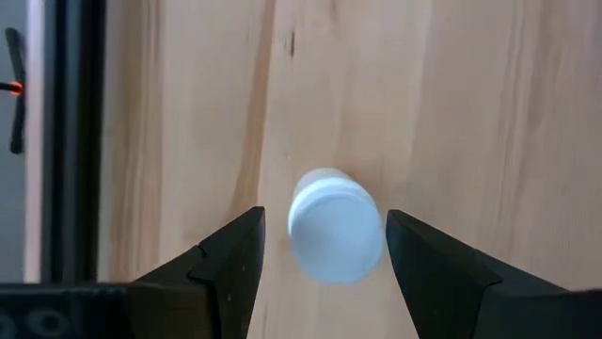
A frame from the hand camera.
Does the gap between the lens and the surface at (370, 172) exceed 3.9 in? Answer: Yes
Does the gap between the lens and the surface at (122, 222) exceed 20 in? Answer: No
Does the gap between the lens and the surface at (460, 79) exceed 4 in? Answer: Yes
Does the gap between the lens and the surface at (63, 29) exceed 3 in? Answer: Yes
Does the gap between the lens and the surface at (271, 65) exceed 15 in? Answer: No
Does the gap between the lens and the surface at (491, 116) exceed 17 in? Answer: No
